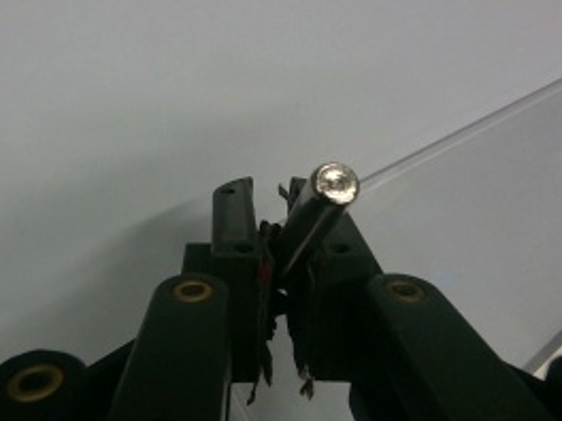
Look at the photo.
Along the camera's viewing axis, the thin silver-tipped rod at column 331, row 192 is 2.8 inches out.
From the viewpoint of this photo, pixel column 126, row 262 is 4.6 inches away.
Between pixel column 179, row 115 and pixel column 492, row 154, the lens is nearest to pixel column 179, row 115.
